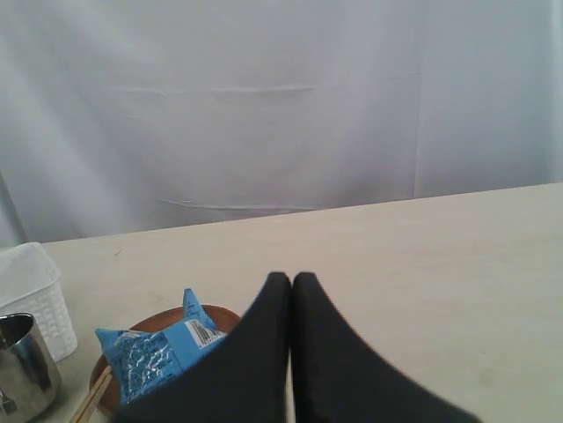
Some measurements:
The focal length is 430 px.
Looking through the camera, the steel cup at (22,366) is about 36.6 centimeters away.
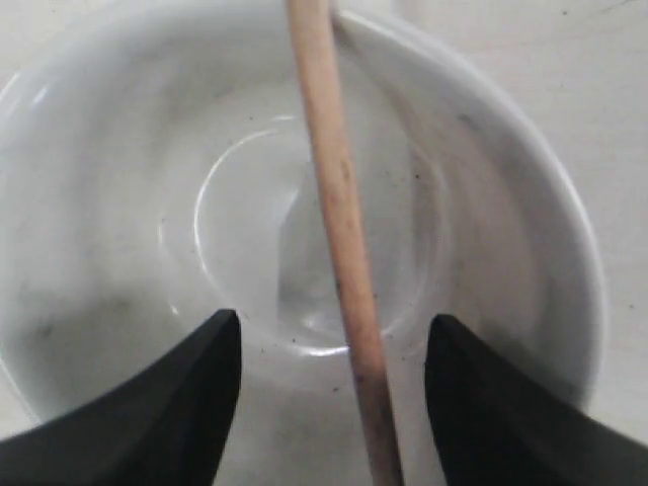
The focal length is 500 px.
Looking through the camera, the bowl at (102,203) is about 13.4 centimeters away.
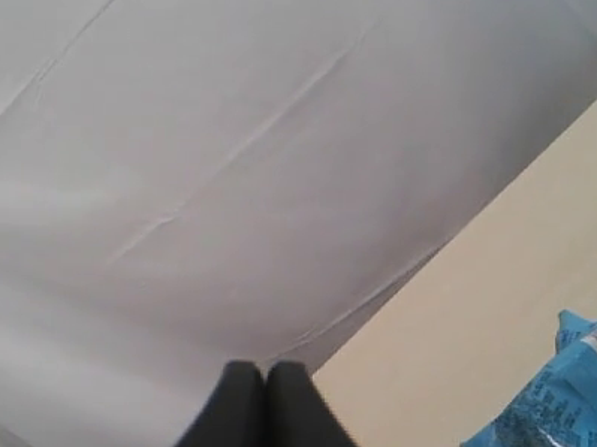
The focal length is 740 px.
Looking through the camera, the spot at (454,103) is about 87.3 centimeters away.
